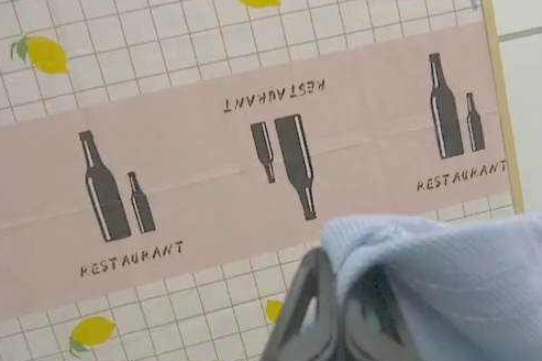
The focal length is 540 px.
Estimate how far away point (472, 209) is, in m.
0.929
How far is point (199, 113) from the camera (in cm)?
86.3
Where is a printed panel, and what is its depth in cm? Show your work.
Location: (57, 123)
Endpoints: (107, 103), (151, 281)
Apparent size = √((151 − 107)² + (281 − 103)²) = 183 px
True size ≈ 29.7 cm
Distance = focal length × true size ÷ apparent size = 540 × 29.7 ÷ 183 = 87.6 cm
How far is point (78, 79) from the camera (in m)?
0.824
